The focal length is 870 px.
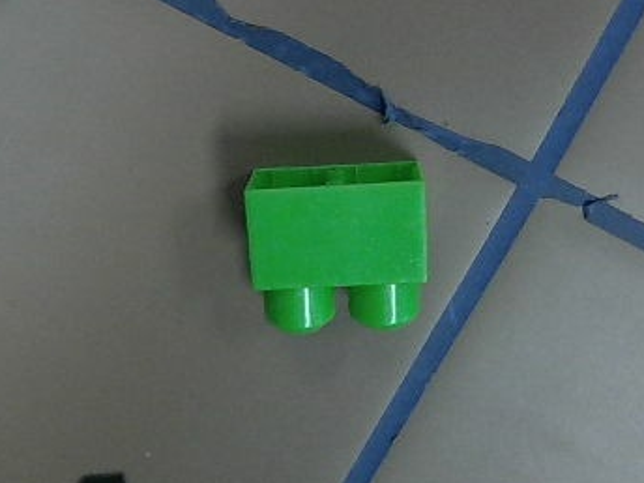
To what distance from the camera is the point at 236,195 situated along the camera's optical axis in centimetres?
33.5

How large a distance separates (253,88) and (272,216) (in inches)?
2.12

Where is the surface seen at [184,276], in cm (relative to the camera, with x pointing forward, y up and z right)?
(34.5, -1.3, -5.4)

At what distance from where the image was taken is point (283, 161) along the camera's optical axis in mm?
331

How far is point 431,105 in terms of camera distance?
32.3cm

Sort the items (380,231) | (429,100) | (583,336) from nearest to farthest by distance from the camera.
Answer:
(380,231), (429,100), (583,336)

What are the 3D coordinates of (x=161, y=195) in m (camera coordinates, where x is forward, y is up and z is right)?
(0.336, 0.018, -0.062)

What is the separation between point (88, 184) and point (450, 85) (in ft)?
0.469

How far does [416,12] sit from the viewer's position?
0.313 m

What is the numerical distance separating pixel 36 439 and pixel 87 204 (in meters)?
0.104

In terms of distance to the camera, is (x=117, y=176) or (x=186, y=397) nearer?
(x=117, y=176)

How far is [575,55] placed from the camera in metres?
0.316

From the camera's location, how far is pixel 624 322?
346 millimetres

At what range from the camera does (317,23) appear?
12.40 inches

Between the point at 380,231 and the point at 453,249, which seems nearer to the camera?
the point at 380,231

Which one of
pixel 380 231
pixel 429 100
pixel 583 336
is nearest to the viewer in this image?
pixel 380 231

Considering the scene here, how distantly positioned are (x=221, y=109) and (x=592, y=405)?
18.9 cm

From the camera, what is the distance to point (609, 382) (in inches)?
13.92

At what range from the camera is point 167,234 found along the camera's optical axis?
0.340 meters

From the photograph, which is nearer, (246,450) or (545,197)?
(545,197)

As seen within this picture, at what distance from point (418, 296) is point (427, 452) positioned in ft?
0.263

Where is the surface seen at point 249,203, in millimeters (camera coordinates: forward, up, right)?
(300, 13, -25)

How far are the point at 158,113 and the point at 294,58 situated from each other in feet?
0.183
